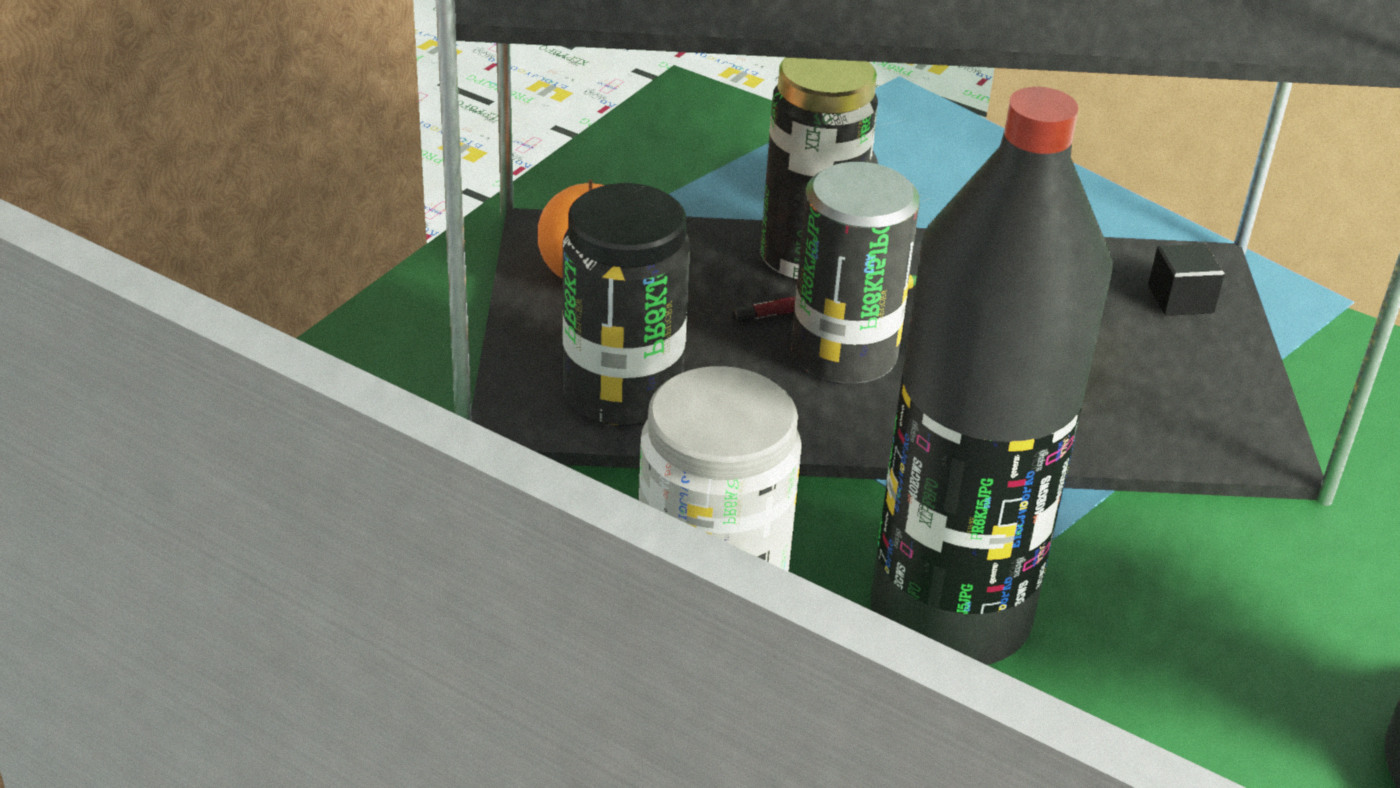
Q1. Based on this photo, what's the distance between the jar at pixel column 623, row 300 and the can at pixel column 853, row 271? Round it. Tell me briefly.
A1. roughly 14 cm

Q2. Which one is deeper in the image, the point at column 432, row 443 or the block at pixel column 1186, row 279? Tell me briefly.
A2. The farther one is the block at pixel column 1186, row 279.

Q3. Between the point at column 1299, row 232 and the can at pixel column 853, row 271, which is nearer the lens? Tell me briefly.
A3. The can at pixel column 853, row 271 is closest.

Q4. Say the depth of the jar at pixel column 623, row 300. Round it. Tell me briefly.
A4. Around 104 cm.

Q5. Depth-wise, how much farther is the point at column 1090, row 136 than the point at column 689, row 414? Round it. Tell me briefly.
A5. By about 172 cm.

Q6. how far away is the point at column 709, row 529 from the camera in this shot
Round it. Tell me briefly.
A6. I'd say 92 cm.

Q7. Let me know the depth of the point at column 399, row 713. Round it. Tell me briefly.
A7. The depth is 82 cm.

